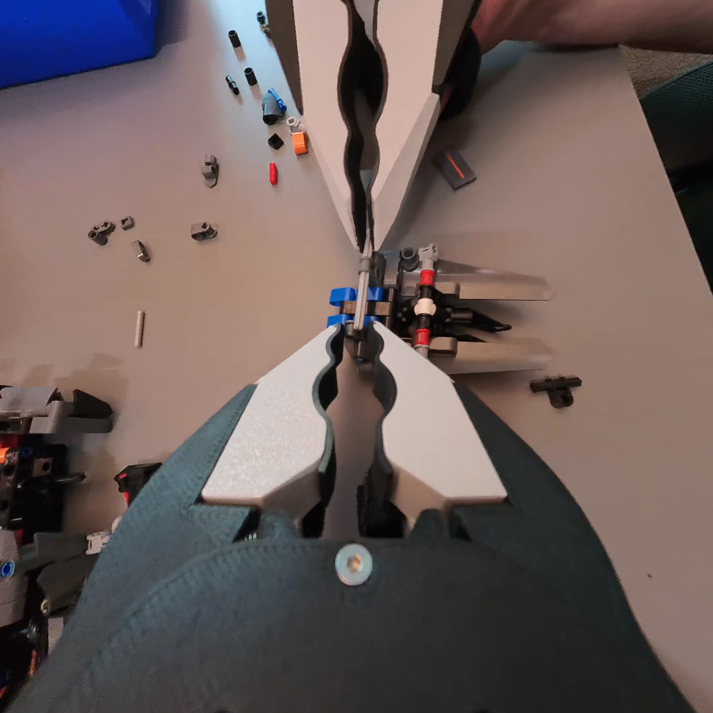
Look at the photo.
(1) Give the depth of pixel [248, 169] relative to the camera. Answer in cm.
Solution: 21.5
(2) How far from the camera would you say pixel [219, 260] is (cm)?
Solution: 19.9
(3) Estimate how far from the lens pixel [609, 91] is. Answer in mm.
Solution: 199
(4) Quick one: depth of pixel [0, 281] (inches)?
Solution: 8.4
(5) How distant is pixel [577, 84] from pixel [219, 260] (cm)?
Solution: 27.0
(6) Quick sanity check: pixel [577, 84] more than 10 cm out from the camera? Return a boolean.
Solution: true
